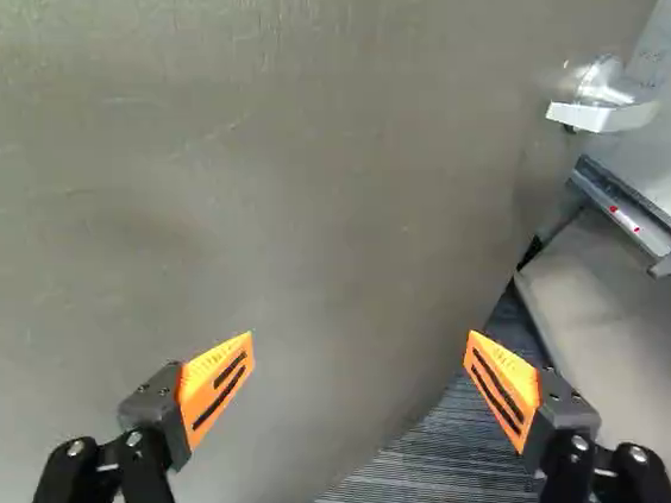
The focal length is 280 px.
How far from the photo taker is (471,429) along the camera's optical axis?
36.31 inches

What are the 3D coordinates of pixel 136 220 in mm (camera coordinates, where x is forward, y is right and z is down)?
(228, -151, -23)

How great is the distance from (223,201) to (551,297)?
150.0 centimetres

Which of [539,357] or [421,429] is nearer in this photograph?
[421,429]

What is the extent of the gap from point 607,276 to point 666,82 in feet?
2.07

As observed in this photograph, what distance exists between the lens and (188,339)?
0.31m

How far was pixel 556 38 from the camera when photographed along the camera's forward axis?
30.3cm

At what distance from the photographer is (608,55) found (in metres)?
0.35

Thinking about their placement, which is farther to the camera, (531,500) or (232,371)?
(531,500)

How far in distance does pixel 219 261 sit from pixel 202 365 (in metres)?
0.15

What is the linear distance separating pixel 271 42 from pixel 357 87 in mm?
73

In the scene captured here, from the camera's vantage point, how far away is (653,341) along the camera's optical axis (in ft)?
2.54

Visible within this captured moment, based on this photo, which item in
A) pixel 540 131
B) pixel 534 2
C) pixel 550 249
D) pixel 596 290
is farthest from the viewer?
pixel 550 249

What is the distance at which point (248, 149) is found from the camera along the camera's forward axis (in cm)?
23.6

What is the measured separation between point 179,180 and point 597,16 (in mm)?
473

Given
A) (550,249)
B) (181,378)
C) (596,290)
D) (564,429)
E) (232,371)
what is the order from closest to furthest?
(564,429) → (181,378) → (232,371) → (596,290) → (550,249)

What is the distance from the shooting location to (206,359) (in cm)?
14.4

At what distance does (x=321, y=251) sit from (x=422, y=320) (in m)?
0.31

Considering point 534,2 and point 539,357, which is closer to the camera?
point 534,2

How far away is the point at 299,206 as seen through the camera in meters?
0.28

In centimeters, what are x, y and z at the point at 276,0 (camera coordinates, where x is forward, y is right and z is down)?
(19.5, -3.7, -16.0)

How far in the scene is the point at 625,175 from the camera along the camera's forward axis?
0.81 meters

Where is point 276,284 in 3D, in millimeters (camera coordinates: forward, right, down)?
(324, -66, 38)
